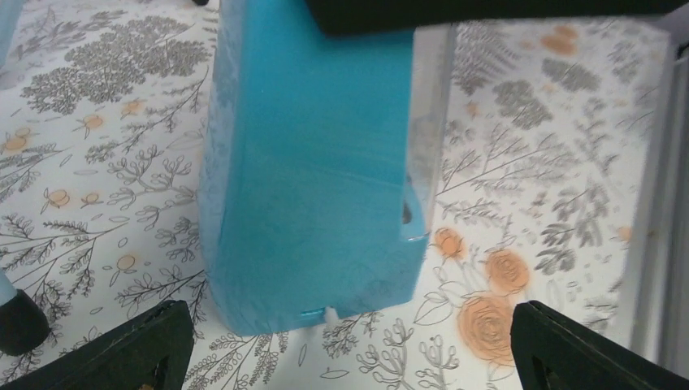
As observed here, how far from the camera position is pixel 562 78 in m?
0.360

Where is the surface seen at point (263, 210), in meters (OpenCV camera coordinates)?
(-0.028, 0.006, 0.120)

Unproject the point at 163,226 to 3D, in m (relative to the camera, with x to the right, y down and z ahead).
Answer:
(-0.111, 0.020, 0.213)

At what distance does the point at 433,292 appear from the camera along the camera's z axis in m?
0.206

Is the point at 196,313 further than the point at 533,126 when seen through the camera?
No

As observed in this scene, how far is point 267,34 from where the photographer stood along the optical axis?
81 millimetres

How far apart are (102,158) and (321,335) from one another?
18.9 cm

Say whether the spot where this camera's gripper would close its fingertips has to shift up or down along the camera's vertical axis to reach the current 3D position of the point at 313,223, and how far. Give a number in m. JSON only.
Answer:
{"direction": "up", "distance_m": 0.023}

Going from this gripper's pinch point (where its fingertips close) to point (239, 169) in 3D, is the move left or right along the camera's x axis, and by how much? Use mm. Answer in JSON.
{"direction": "left", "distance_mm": 34}

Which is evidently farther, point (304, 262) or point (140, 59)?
point (140, 59)

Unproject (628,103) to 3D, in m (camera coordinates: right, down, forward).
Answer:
(0.281, -0.090, 0.346)

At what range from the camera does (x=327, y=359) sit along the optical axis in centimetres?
17.9

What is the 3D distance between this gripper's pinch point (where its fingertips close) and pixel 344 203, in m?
0.045

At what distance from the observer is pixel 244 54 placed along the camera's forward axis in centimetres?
8.6

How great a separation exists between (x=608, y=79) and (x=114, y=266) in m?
0.473

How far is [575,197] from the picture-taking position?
263mm

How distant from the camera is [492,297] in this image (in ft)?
0.685

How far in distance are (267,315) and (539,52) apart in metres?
0.396

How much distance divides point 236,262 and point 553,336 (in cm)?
10.6

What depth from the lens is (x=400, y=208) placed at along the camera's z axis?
0.139 metres

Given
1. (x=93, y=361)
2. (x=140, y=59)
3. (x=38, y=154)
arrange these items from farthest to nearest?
(x=140, y=59) > (x=38, y=154) > (x=93, y=361)

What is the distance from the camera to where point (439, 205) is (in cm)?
24.5

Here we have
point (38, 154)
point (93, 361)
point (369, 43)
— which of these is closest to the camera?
point (93, 361)

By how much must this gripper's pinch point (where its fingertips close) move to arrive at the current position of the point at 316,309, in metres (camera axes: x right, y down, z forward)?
(-0.017, 0.023, 0.082)

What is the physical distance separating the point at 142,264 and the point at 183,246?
2.3 cm

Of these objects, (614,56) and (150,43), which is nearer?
(150,43)

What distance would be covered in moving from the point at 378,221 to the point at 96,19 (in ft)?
1.195
